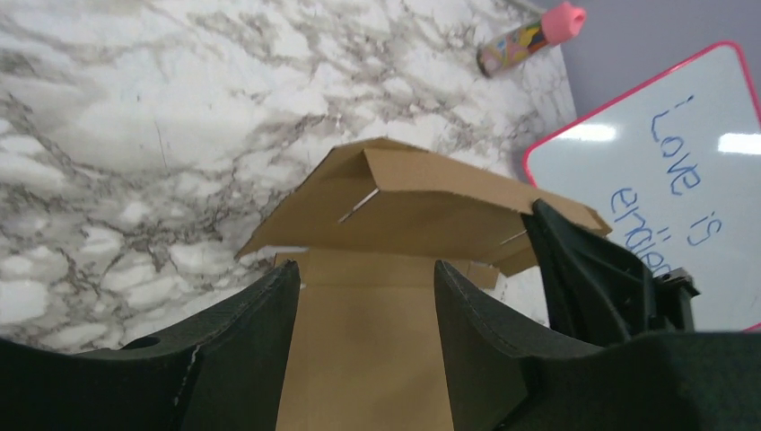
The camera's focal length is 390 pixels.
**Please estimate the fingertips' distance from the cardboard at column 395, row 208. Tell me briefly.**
0.115 m from the fingertips.

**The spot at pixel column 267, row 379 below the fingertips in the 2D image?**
Yes.

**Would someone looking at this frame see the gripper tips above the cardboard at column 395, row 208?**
No.

